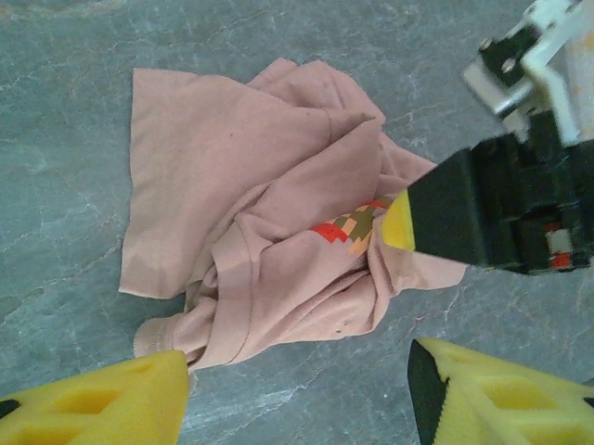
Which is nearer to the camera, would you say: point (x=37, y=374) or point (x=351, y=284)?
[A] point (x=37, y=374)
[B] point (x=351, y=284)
A
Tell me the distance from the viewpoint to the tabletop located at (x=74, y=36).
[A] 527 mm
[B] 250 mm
B
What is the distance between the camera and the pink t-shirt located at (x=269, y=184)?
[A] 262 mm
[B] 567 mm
A
